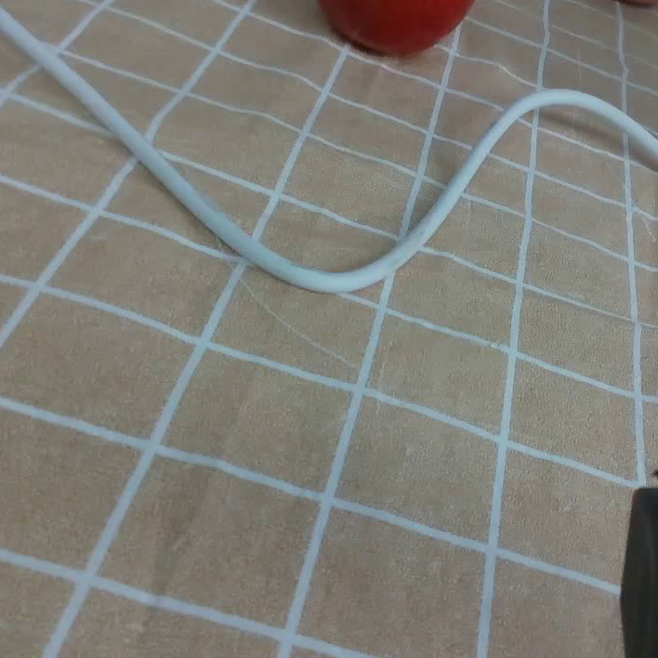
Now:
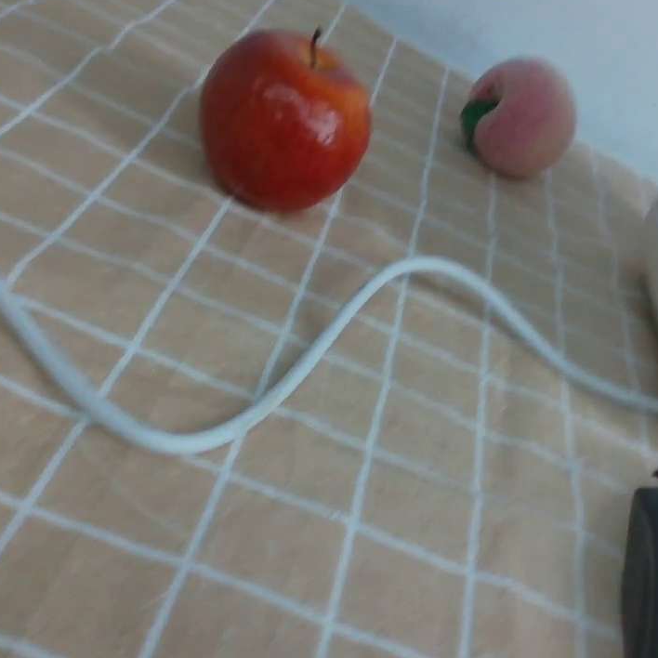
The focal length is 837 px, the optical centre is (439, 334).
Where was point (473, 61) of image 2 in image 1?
out of view
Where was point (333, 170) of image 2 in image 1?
[450, 2]
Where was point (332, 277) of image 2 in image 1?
[459, 120]
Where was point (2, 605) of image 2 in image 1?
[194, 430]
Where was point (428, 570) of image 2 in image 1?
[595, 395]
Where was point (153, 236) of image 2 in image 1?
[279, 88]
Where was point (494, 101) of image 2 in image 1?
out of view
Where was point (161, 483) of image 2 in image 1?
[323, 319]
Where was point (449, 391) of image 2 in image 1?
[594, 225]
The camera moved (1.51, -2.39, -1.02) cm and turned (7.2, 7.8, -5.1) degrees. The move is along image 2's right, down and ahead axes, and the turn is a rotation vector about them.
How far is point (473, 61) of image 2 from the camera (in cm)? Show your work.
Same point in image 1: out of view, so can't triangulate
Depth ≈ 69.7 cm
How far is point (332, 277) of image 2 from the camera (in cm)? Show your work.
Same point in image 1: (459, 120)
Lens distortion: small
Without the rotation = (459, 120) rotated by (-7.2, -7.8, 5.1) degrees = (360, 226)
Parallax in y = 226 - 277 = -51 px
Pixels from centre = 226 - 334 = -108 px
Depth = (focal length · move down - pixels from centre · move ahead) / parallax = (837 · (-2.39) - (-108) · (-1.02)) / (-51) = (-2000.43 - 110.16) / (-51) = -2110.59 / (-51) = 41.4 cm
